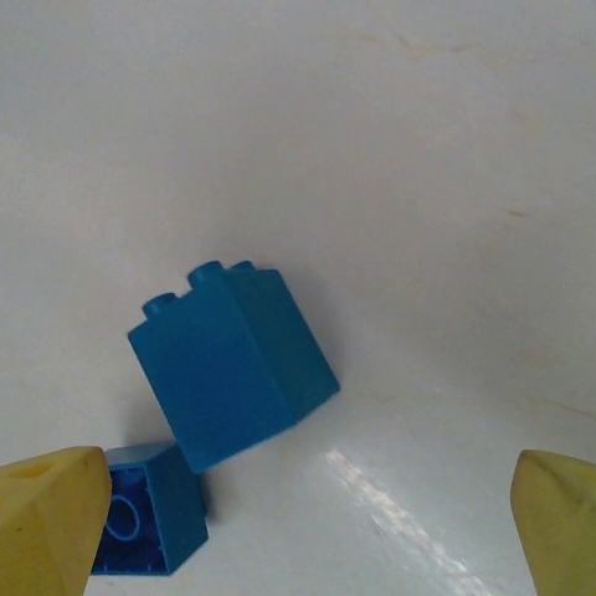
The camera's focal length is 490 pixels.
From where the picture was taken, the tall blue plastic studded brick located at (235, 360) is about 4 inches away.
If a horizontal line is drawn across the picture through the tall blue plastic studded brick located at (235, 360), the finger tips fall below it.
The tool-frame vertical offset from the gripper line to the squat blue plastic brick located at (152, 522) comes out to 2 inches down.
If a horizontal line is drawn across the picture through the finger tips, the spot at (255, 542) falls below it.
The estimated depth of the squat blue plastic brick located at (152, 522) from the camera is 5 inches.
